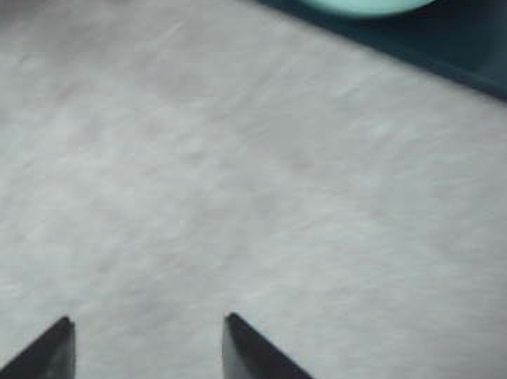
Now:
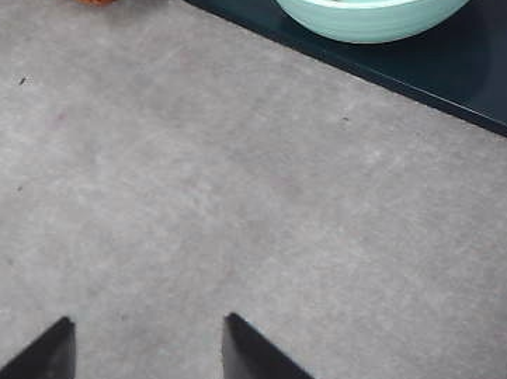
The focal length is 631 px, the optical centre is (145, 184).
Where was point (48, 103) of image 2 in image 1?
[53, 79]
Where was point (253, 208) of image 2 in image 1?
[262, 182]
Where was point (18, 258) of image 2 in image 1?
[28, 236]
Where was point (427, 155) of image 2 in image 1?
[437, 125]
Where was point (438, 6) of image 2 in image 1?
out of view
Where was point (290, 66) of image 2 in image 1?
[297, 37]
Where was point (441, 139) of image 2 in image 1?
[451, 110]
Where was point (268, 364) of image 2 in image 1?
on the gripper
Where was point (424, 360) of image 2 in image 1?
[434, 330]
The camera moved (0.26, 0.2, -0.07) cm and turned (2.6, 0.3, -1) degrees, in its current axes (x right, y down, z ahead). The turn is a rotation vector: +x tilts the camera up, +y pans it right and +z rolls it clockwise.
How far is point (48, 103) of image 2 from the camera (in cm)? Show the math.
Match in image 1: (53, 79)
Lens distortion: small
Without the rotation = (53, 79) rotated by (-2.6, -0.3, 1) degrees = (52, 107)
Disparity in x = 52 − 48 = 4 px, too small to triangulate
Depth by eye ≈ 38.3 cm
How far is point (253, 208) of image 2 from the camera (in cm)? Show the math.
Match in image 1: (262, 182)
Lens distortion: small
Without the rotation = (262, 182) rotated by (-2.6, -0.3, 1) degrees = (258, 213)
Disparity in x = 258 − 253 = 5 px, too small to triangulate
Depth by eye ≈ 31.1 cm
